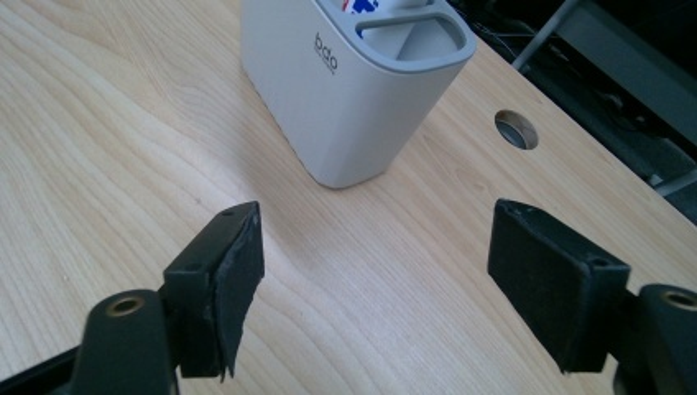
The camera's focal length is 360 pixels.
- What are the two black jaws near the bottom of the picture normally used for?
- gripping objects
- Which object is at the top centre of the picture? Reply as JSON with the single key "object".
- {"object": "holder"}
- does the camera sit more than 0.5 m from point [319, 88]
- nope
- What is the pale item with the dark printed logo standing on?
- a wooden tabletop
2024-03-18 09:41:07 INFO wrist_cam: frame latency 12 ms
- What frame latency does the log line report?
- 12 ms
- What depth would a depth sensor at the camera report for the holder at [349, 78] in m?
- 0.168 m.
